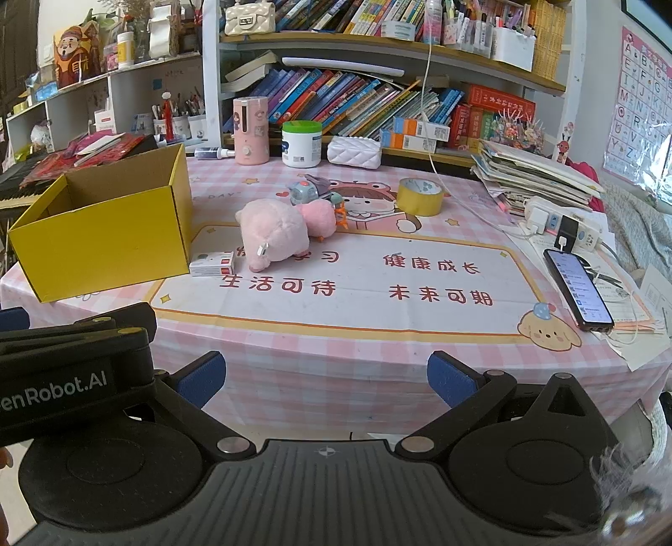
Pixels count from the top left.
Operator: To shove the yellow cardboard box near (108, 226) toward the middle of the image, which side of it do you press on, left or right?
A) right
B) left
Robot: B) left
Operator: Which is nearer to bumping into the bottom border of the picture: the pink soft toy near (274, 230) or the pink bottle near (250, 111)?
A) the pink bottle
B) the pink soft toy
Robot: B) the pink soft toy
